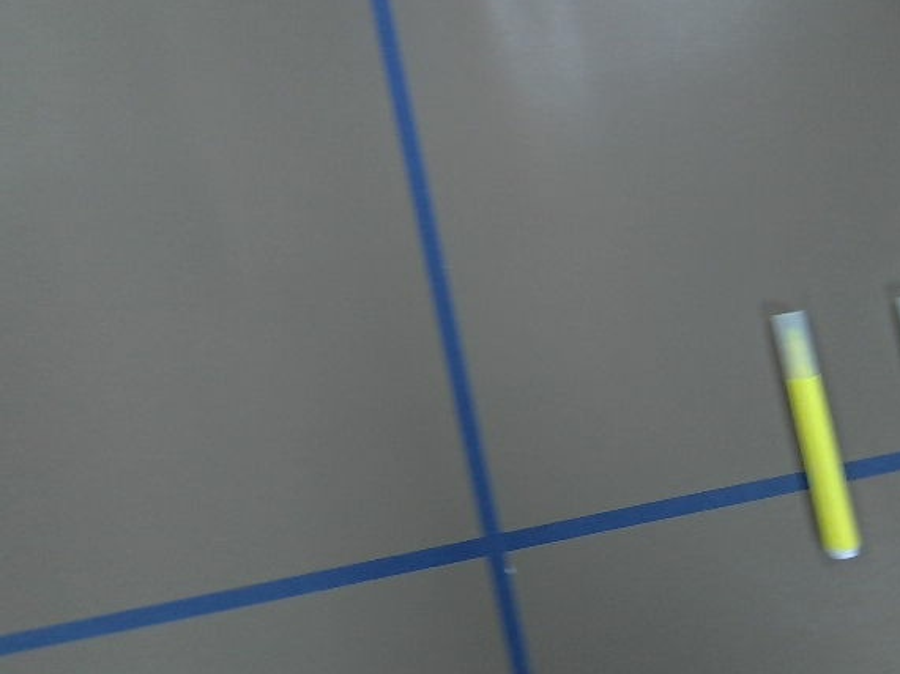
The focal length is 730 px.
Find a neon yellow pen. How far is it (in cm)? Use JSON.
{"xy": [799, 367], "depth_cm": 39.3}
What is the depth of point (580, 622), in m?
0.382
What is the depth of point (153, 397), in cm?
37.4
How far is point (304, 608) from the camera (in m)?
0.375
